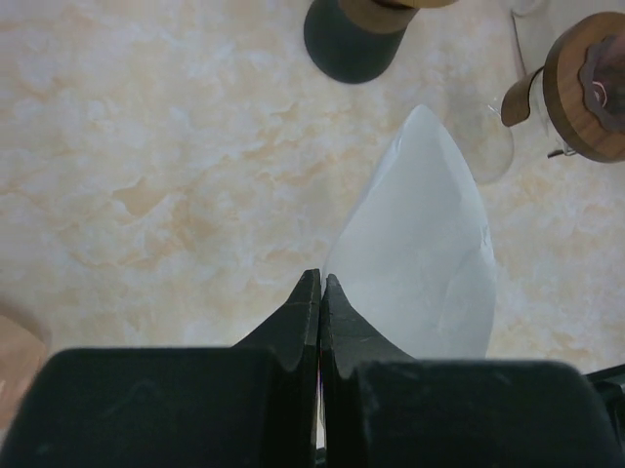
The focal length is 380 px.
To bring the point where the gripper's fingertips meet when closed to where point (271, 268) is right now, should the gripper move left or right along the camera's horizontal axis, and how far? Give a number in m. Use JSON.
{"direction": "left", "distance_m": 0.041}

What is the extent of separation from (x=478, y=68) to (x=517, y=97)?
0.122 m

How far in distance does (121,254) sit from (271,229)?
0.126m

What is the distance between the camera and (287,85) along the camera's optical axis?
349mm

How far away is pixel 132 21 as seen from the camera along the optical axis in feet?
1.056

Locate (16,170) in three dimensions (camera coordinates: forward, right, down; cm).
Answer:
(29.8, -23.8, -5.1)

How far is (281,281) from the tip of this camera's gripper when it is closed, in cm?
19.5

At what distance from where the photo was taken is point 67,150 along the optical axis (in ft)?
1.006

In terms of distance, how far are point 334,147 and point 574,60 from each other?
19.0 cm

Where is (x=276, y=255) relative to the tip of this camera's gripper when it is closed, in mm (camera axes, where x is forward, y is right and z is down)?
(191, -37, 0)

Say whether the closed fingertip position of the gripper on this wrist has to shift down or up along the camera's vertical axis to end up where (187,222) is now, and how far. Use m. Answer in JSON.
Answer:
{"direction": "up", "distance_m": 0.029}

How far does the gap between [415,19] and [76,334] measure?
1.391 feet

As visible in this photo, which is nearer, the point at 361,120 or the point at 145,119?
the point at 145,119

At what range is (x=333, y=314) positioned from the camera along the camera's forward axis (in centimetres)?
10.0

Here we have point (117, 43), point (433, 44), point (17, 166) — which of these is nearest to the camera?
point (17, 166)

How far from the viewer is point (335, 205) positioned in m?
0.354

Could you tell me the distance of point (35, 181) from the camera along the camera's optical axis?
0.301 metres

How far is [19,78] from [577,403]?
1.311 feet

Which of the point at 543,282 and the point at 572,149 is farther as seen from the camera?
the point at 543,282

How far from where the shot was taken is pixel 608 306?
0.416 metres

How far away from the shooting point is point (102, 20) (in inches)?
12.47

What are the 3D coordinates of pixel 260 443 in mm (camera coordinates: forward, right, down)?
(34, -5, 19)

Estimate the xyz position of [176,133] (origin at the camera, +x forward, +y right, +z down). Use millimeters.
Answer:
(326, -121, -87)

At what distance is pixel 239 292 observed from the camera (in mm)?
331

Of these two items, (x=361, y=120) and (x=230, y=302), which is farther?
(x=361, y=120)

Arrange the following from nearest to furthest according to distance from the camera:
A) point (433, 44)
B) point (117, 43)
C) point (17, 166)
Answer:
1. point (17, 166)
2. point (117, 43)
3. point (433, 44)

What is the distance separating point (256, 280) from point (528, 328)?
285 mm
